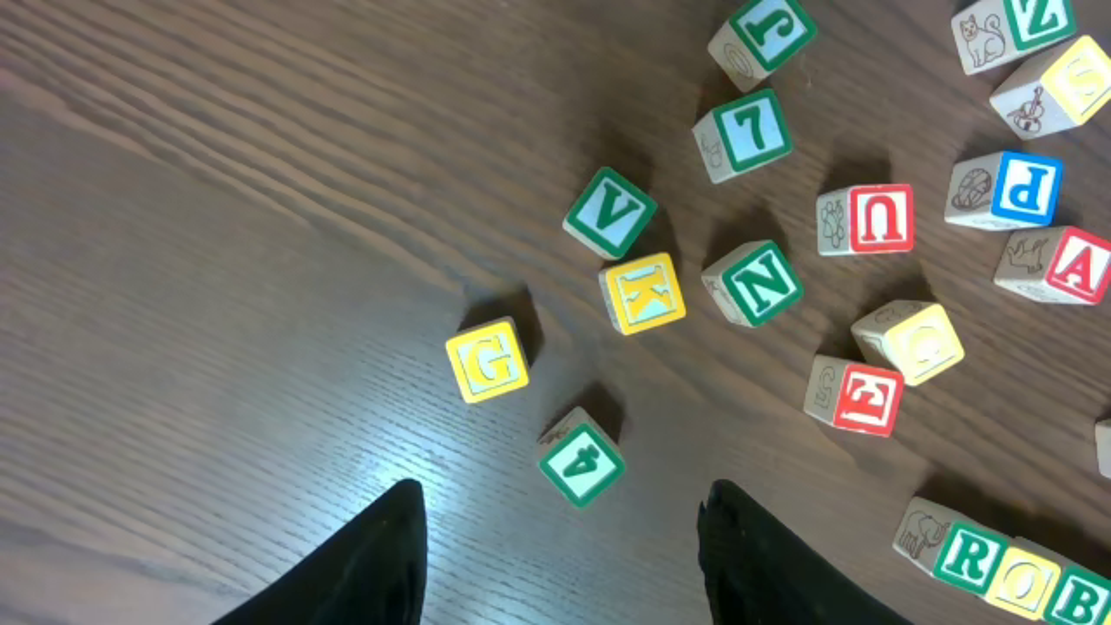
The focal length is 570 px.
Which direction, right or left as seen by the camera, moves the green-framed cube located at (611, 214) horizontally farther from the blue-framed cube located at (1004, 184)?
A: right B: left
B
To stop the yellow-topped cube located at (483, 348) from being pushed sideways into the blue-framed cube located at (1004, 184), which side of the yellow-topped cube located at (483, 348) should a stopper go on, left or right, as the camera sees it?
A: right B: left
A
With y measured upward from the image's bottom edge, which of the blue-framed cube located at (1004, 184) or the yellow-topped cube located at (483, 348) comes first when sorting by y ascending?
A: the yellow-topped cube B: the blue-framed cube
A
